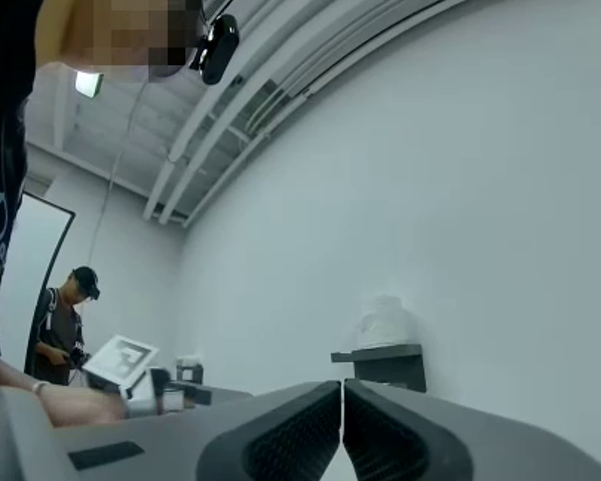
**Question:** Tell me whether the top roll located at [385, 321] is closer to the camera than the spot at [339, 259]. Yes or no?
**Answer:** Yes.

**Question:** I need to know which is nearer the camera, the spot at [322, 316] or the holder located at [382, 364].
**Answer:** The holder located at [382, 364].

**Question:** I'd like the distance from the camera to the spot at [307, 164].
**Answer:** About 104.0 cm.

